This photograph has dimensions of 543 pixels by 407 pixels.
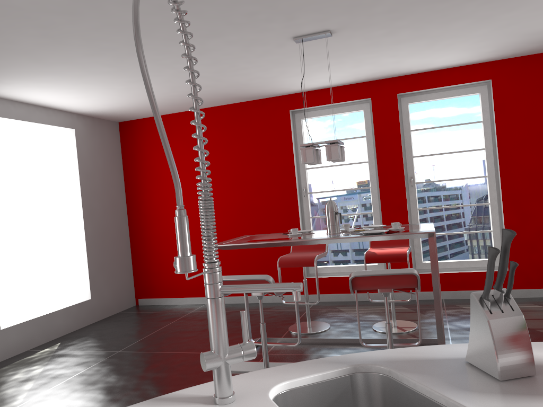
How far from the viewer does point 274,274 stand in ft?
19.7

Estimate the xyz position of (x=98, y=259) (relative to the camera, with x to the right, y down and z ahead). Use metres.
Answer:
(-2.20, 0.71, 6.00)

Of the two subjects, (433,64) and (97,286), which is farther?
(97,286)

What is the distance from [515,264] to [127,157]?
618cm

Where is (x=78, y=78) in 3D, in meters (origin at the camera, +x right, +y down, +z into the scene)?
(-1.79, -1.16, 4.37)

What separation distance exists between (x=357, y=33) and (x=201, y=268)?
373 centimetres

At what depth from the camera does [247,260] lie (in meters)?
6.11

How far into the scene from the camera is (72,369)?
4112 mm

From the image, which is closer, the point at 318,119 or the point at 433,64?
the point at 433,64

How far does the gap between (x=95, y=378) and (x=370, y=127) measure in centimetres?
396

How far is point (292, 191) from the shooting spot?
19.3 feet

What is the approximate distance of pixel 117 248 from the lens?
20.9 ft

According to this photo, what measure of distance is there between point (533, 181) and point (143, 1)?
4.32m

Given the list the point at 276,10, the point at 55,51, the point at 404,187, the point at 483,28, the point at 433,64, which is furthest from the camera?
the point at 404,187

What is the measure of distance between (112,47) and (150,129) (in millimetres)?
2889

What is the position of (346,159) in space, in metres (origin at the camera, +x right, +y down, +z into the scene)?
(0.92, -0.54, 5.78)

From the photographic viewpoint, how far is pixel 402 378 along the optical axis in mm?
1106

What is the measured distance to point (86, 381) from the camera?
12.4 feet

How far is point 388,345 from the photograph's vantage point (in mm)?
2911

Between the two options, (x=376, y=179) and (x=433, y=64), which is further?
(x=376, y=179)

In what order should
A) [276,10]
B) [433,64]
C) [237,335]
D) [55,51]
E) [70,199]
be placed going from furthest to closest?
[70,199]
[433,64]
[237,335]
[55,51]
[276,10]

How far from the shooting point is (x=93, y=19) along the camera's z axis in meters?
3.09

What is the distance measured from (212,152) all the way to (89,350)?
2.82 metres
